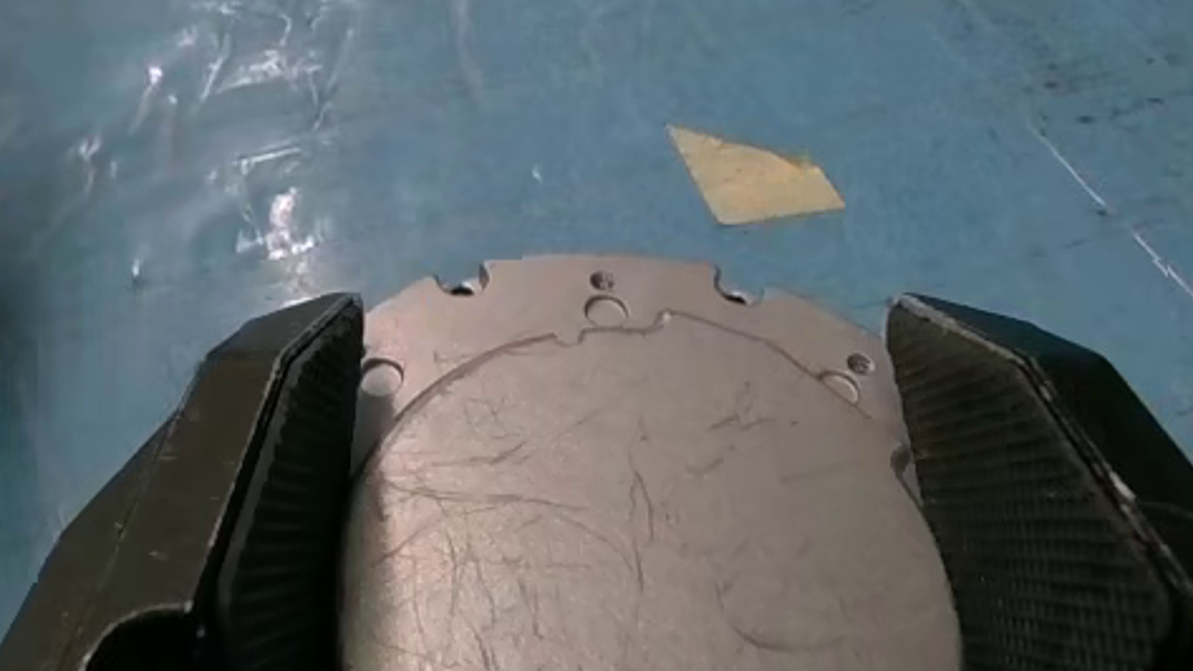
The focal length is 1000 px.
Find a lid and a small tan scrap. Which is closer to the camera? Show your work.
Lid: pixel (649, 586), depth: about 8.2 cm
Small tan scrap: pixel (757, 175), depth: about 19.4 cm
Depths: 8.2 < 19.4
Closer to the camera: lid
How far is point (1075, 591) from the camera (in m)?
0.070
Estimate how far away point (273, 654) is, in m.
0.070
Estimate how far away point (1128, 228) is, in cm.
17.9
